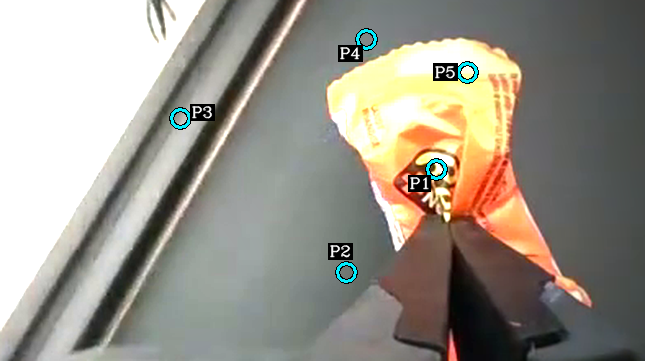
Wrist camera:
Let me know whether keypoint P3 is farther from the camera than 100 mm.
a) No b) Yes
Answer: b
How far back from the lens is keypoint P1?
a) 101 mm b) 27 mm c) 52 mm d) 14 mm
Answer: a
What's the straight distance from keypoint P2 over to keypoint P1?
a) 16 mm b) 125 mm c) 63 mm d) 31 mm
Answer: c
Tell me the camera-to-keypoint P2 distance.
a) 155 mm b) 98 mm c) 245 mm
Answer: a
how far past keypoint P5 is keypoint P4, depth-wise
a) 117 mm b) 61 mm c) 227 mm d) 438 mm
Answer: b
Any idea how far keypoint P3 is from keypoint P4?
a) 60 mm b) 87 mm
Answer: a
